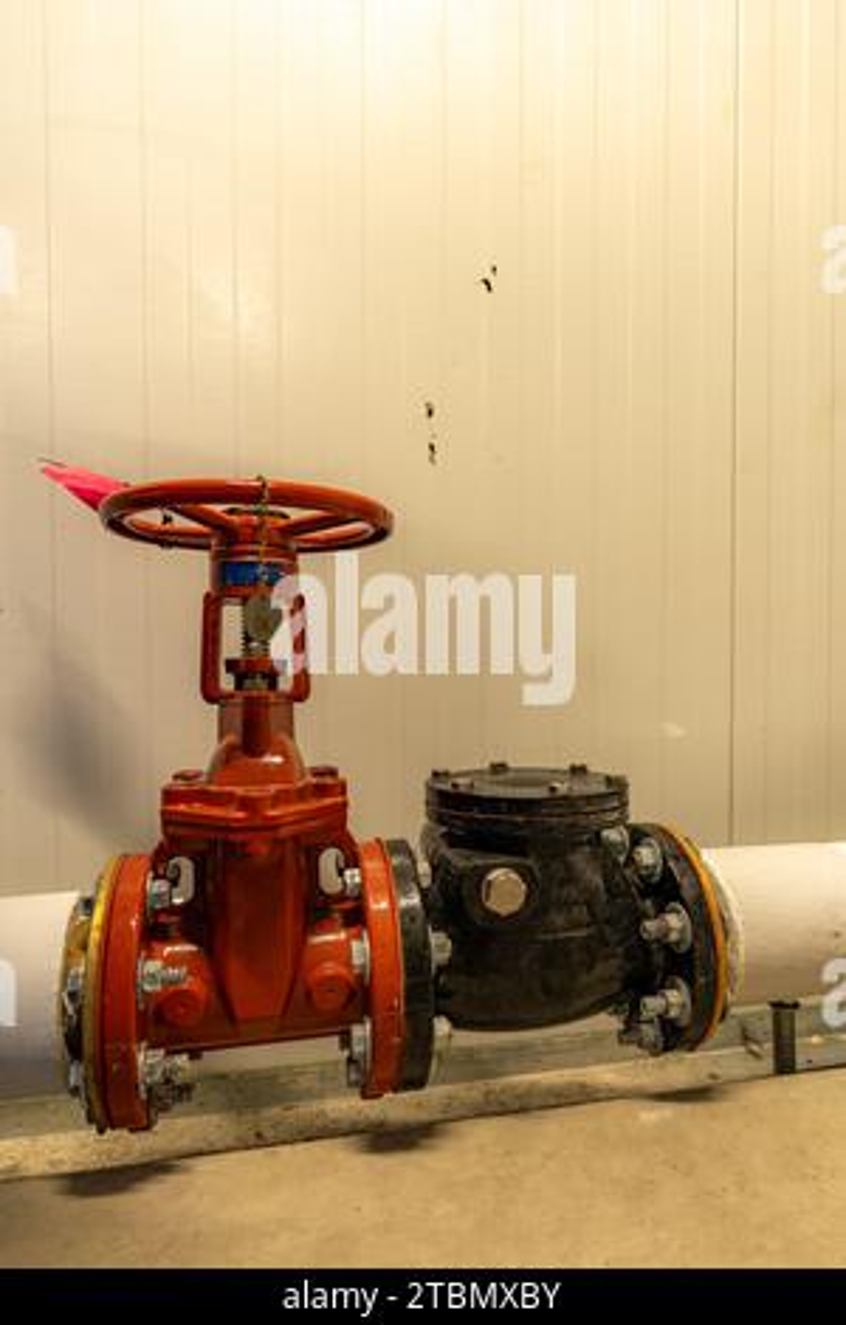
Q: Which object has the greater depth, the point at x=320, y=576 or the red handwheel?
A: the point at x=320, y=576
Q: Say whether the point at x=1, y=661 is located less than 2000 mm from the camera that shot this.
A: yes
Q: Order the point at x=745, y=948 and the pipe flange @ x=413, y=968 by distance to the camera: which is closest?
A: the pipe flange @ x=413, y=968
Q: How far into the scene is the point at x=506, y=21, counting from the camera?
A: 1331 mm
Q: What distance is the red valve body from the camera at?
A: 914 mm
